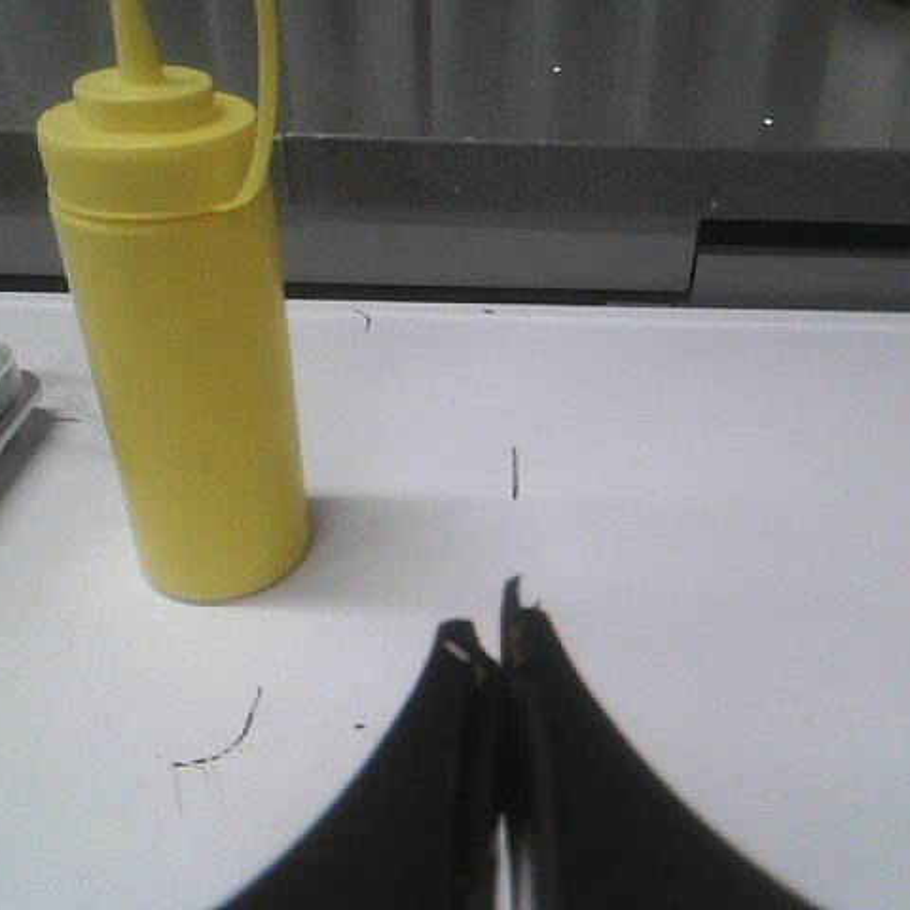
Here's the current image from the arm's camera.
Measured sideways from the fingers, the position of the bottle at <154, 156> is 8.8 centimetres to the left.
The axial distance from the jaws to the bottle at <154, 156> is 15.5 centimetres.
